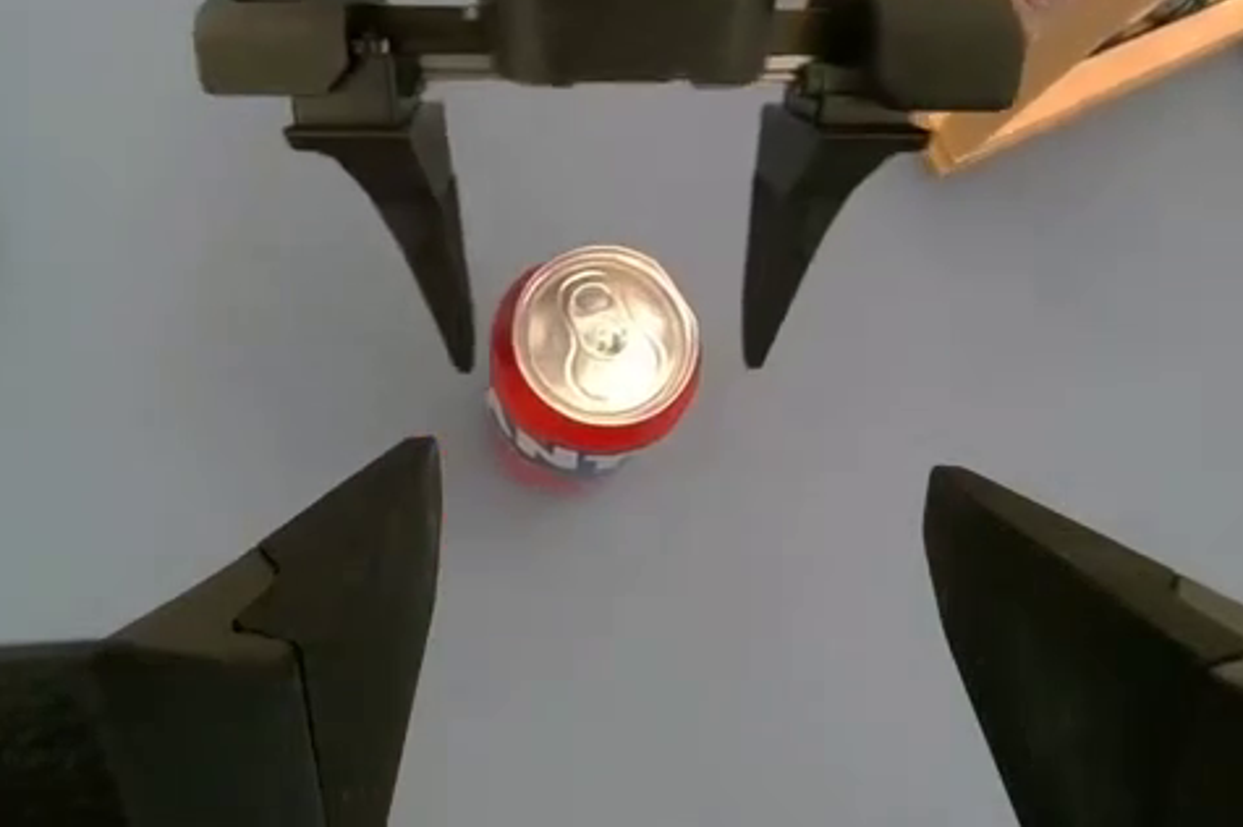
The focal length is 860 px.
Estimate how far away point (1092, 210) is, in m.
0.447
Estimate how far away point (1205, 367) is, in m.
0.434
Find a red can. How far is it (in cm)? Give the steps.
Position in the image: (595, 365)
Edges: (535, 267), (642, 448)
Span in pixels = sqrt((642 - 535)^2 + (448 - 267)^2) = 210 px
True span: about 6.0 cm
Distance from the camera = focal length * true span / span in pixels = 860 * 6.0 / 210 = 24.6 cm
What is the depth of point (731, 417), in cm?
37.4
